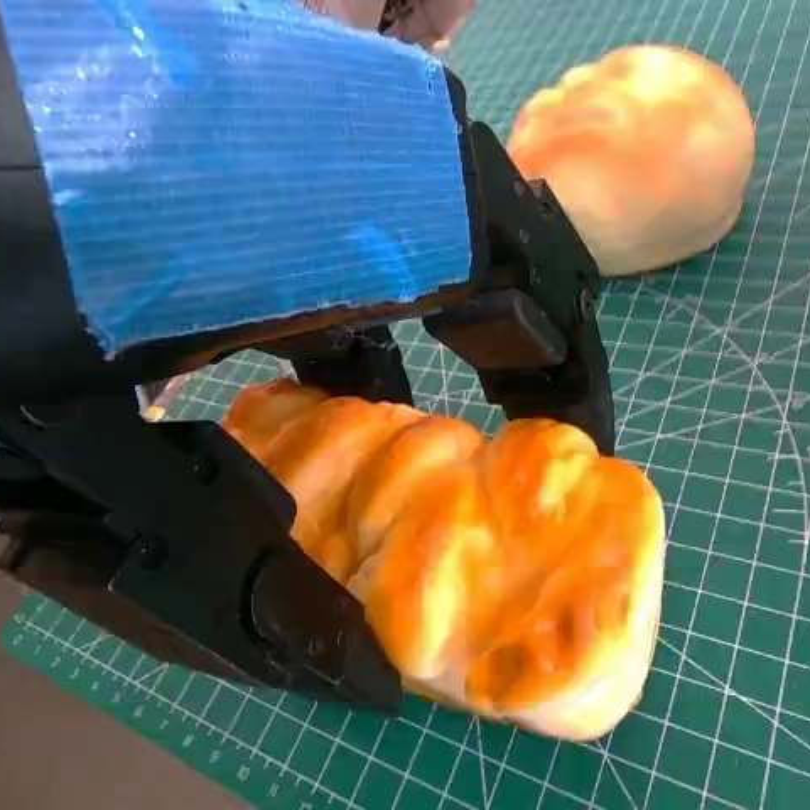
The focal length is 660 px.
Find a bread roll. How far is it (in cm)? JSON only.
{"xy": [640, 139], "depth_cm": 18.0}
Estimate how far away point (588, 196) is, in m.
0.188
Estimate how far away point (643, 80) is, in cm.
18.6
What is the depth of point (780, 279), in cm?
19.1
